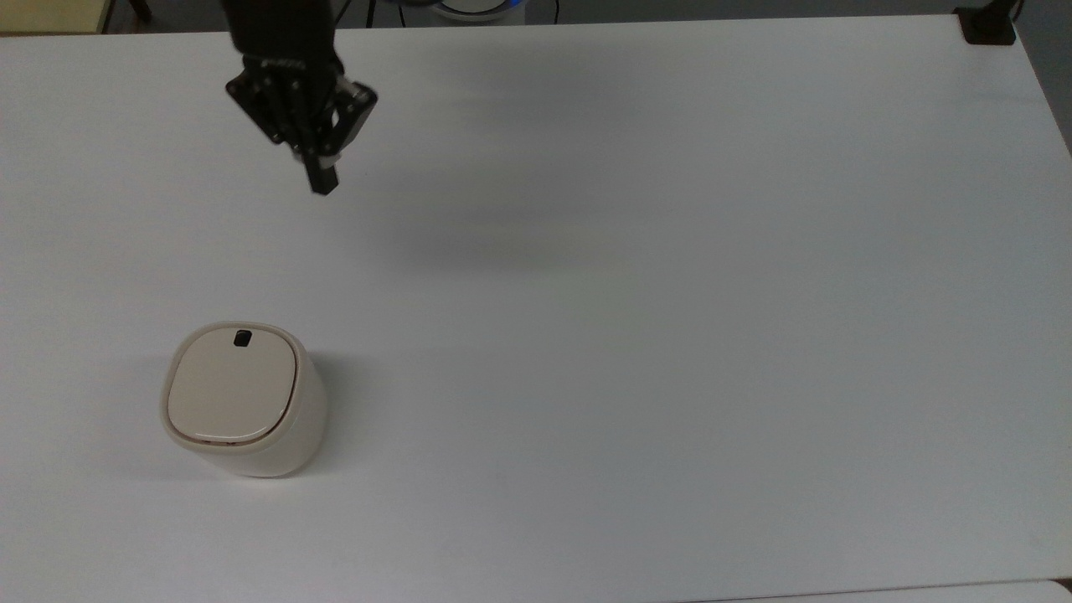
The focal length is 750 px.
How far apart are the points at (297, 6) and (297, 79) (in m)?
0.057
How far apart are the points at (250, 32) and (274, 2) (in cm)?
2.8
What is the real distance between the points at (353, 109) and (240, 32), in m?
0.089
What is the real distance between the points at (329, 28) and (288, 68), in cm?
4.5
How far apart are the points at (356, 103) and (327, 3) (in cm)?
7.0
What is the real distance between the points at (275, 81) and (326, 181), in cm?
9.0
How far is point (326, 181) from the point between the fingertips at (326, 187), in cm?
1.6
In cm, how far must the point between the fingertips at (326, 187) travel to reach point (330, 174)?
2.4
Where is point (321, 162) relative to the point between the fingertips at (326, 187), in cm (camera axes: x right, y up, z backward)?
0.3, 1.6, 2.7
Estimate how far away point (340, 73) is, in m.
0.554
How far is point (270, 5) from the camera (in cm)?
49.7
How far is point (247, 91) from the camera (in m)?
0.582
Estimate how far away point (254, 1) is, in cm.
49.4
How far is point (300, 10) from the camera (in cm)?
50.8
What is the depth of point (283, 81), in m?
0.561
